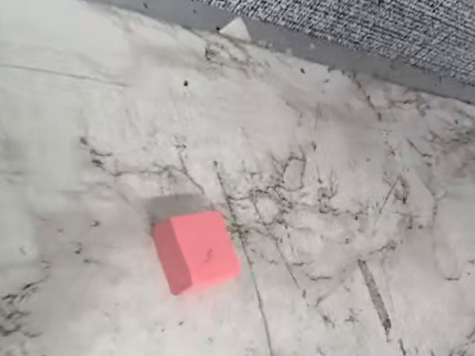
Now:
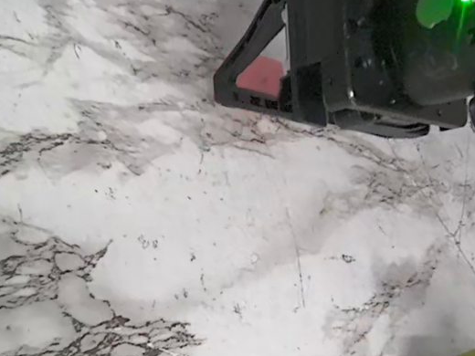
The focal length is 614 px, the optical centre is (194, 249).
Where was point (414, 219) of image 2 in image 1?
out of view
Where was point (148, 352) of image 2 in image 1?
out of view
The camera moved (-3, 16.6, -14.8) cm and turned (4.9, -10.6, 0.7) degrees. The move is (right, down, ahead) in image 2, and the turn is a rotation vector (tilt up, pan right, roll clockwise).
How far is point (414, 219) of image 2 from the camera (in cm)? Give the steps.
Same point in image 1: out of view, so can't triangulate
Depth by eye ≈ 38.5 cm
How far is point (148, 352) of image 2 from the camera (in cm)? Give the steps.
Same point in image 1: out of view, so can't triangulate
Depth by eye ≈ 26.0 cm
